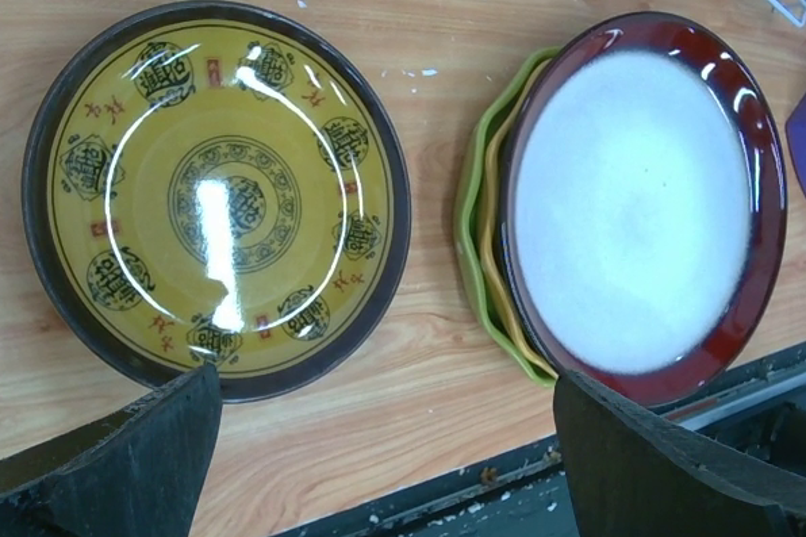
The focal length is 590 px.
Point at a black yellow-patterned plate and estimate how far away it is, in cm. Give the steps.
Location: (215, 183)
Endpoints: (25, 160), (409, 237)
Span in pixels = sqrt((409 - 25)^2 + (237 - 160)^2) = 392 px
Actual span ≈ 15.1 cm
Depth = focal length * actual span / span in pixels = 590 * 15.1 / 392 = 22.7 cm
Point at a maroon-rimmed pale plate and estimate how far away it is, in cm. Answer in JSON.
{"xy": [666, 35], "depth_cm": 29.8}
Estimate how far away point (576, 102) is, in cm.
29.1
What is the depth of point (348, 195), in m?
0.261
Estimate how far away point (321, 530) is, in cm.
29.1
